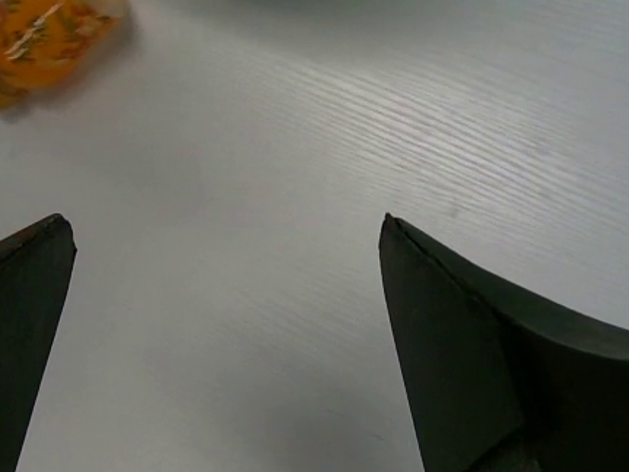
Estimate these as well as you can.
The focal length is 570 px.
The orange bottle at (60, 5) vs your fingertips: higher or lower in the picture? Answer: higher
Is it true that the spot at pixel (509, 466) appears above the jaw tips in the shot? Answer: no
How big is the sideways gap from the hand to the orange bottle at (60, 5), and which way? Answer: left: 4.2 in
